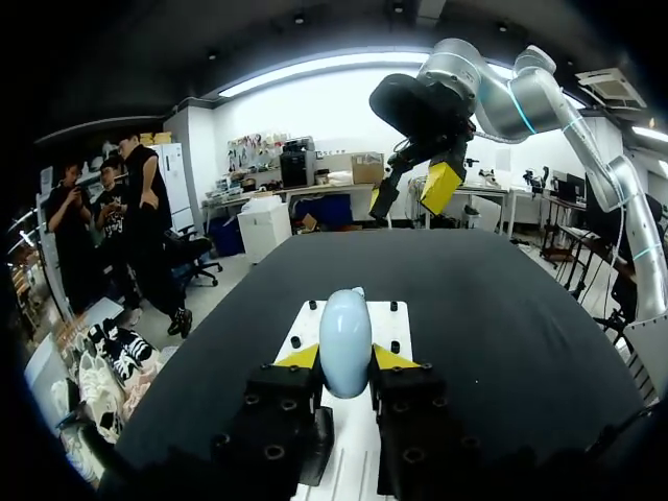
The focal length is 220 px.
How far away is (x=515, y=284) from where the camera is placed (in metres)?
0.34

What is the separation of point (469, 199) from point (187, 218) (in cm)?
420.8

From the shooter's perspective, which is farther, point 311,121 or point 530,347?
point 311,121

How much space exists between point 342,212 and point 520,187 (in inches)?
96.93

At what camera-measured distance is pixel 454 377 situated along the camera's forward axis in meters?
0.20

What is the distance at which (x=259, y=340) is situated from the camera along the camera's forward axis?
278mm

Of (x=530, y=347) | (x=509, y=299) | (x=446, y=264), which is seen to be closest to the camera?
(x=530, y=347)

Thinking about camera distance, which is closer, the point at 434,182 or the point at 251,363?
the point at 434,182

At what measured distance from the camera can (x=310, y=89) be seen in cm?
243.5

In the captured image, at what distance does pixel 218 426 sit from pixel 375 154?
2.47 metres

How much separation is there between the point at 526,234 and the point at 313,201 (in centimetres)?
335.1

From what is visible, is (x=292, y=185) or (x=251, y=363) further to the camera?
(x=292, y=185)

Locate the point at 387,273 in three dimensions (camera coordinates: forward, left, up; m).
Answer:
(0.424, -0.075, -0.021)

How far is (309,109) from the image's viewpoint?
8.431 ft

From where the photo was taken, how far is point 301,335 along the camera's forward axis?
10.85 inches

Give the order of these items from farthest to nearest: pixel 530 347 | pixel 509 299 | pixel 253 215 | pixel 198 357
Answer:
1. pixel 253 215
2. pixel 509 299
3. pixel 198 357
4. pixel 530 347

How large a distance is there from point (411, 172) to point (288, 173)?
5.320 ft

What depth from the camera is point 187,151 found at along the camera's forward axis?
239.6 cm

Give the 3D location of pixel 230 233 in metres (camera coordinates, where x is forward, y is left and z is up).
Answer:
(2.684, 1.627, 0.405)

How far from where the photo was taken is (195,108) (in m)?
2.25

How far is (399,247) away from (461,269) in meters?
0.17

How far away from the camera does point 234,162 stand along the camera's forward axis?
117.98 inches

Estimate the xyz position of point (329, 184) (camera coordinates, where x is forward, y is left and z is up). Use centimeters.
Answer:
(246.0, 23.3, 92.0)
